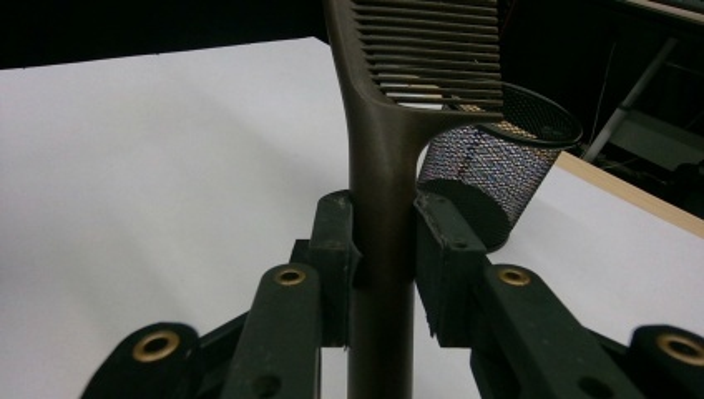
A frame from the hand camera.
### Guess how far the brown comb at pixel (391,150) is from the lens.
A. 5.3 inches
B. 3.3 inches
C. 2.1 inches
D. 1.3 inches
B

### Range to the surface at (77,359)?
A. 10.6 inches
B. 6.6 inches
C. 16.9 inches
B

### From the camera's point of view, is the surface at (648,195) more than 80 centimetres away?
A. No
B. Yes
A

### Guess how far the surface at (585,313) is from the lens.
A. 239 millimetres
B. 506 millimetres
A

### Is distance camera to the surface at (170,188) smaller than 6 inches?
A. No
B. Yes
A

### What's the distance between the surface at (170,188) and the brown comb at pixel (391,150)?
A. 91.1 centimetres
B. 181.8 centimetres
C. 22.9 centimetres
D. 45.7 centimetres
C

